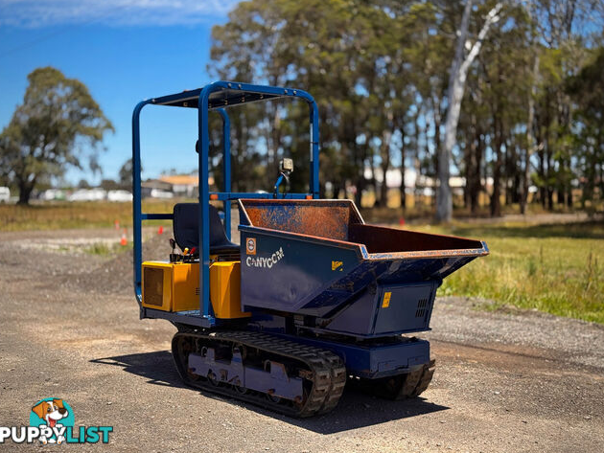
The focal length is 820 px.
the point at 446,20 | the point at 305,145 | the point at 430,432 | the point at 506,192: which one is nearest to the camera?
the point at 430,432

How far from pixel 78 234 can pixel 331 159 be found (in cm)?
2017

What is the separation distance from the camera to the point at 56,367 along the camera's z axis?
8971 millimetres

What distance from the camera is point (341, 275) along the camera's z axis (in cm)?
664

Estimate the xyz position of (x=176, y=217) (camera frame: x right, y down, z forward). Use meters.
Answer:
(-1.30, -0.09, 8.56)

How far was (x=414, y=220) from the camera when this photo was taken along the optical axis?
44670mm

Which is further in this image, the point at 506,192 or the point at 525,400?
the point at 506,192

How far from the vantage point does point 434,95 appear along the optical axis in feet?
171

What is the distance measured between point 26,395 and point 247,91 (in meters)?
3.65

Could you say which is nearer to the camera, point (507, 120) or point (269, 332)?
point (269, 332)

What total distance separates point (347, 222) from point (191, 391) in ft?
7.50

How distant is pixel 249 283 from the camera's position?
299 inches

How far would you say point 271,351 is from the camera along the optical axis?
280 inches

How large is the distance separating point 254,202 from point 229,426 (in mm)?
2094

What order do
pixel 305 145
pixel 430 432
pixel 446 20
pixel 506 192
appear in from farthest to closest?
pixel 506 192 → pixel 305 145 → pixel 446 20 → pixel 430 432

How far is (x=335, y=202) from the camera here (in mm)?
8204

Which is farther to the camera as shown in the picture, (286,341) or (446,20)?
(446,20)

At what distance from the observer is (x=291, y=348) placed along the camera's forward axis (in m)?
7.17

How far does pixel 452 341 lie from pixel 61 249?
61.6 ft

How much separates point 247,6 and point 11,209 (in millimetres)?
19039

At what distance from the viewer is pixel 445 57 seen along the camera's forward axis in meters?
49.4

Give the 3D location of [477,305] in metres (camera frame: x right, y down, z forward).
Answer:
(2.96, 1.34, 13.87)

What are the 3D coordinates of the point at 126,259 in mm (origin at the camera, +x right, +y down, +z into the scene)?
(-4001, 741, 18710)
